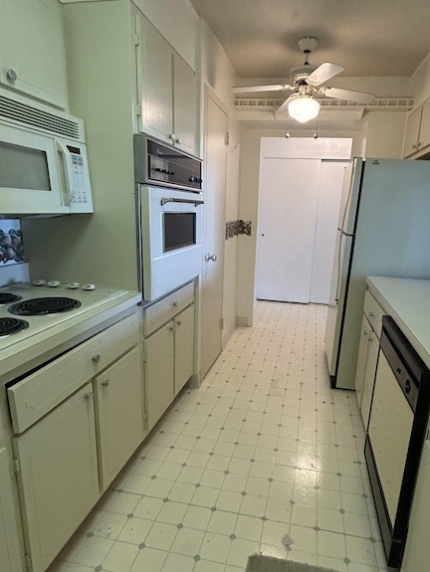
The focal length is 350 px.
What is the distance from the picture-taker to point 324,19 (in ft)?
7.00

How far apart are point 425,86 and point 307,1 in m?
1.19

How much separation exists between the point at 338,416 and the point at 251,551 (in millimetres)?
1173

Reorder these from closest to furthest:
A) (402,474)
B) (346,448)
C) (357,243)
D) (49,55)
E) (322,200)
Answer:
(402,474), (49,55), (346,448), (357,243), (322,200)

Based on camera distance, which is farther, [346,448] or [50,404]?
[346,448]

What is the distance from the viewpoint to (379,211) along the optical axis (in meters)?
2.33

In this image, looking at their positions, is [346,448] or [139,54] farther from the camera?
[346,448]

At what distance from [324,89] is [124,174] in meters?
1.61

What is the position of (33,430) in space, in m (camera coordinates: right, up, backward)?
(-0.56, -0.45, -1.16)

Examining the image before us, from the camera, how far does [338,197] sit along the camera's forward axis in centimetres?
452

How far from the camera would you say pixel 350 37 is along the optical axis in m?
2.31

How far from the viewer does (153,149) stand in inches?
67.0

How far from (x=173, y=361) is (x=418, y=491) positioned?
1477mm

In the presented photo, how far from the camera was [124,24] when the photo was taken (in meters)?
1.54

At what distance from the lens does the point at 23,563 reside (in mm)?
1161

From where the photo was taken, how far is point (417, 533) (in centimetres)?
106

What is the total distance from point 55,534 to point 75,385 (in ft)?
1.67

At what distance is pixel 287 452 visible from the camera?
2.00 m

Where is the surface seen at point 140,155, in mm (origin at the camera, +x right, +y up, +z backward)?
(-329, 600, -1639)

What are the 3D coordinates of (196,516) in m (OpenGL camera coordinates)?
(-0.07, -1.05, -1.60)

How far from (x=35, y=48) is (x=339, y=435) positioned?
8.30 ft

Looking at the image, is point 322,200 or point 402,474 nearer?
point 402,474

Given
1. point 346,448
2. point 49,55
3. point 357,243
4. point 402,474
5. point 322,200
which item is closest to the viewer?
point 402,474
